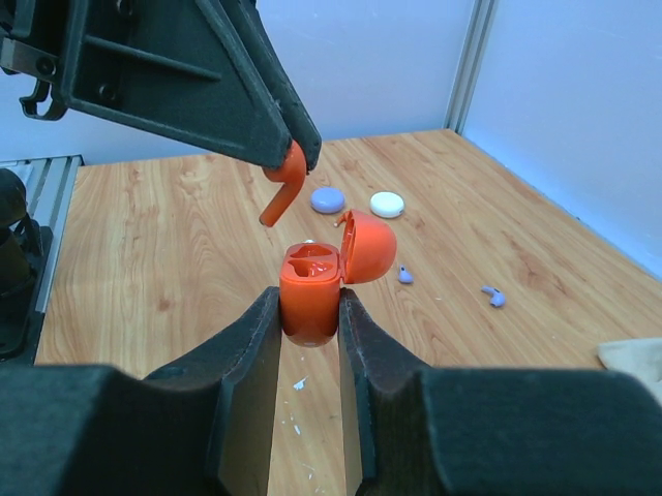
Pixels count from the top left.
(1) checking depth order, pixel (188, 135) or pixel (314, 234) nearer the camera?
(a) pixel (314, 234)
(b) pixel (188, 135)
Solution: b
(2) How far does pixel (123, 94) lie from the point of view of this shot?
(a) 14.4 cm
(b) 7.5 cm
Solution: a
(3) Please compare pixel (249, 326) and pixel (502, 227) and say which is nearer to the camera.
(a) pixel (249, 326)
(b) pixel (502, 227)
Solution: a
